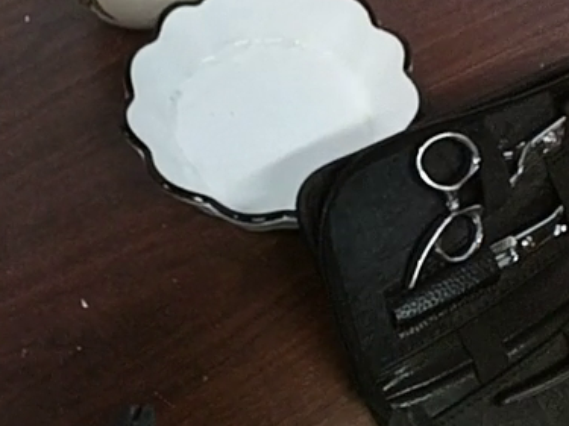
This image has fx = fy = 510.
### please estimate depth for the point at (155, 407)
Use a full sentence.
Measured from the camera, the point at (155, 407) is 8.4 inches away.

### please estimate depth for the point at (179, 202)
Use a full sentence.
Measured from the camera, the point at (179, 202) is 9.8 inches away.

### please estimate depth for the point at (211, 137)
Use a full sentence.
Measured from the camera, the point at (211, 137) is 10.0 inches away.

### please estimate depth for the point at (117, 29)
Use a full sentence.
Measured from the camera, the point at (117, 29) is 11.5 inches away.

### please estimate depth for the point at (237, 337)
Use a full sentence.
Measured from the camera, the point at (237, 337) is 8.9 inches away.

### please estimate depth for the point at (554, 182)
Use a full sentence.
Measured from the camera, the point at (554, 182) is 8.8 inches away.

